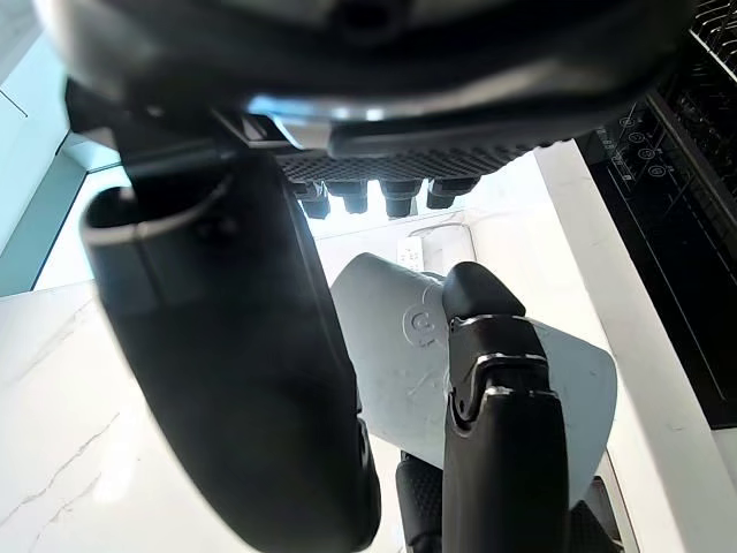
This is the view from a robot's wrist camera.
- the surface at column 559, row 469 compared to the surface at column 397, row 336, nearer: surface at column 559, row 469
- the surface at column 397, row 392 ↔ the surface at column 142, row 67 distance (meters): 0.105
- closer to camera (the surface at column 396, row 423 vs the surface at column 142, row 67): surface at column 142, row 67
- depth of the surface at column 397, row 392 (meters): 0.118
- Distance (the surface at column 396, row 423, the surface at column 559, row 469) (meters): 0.053
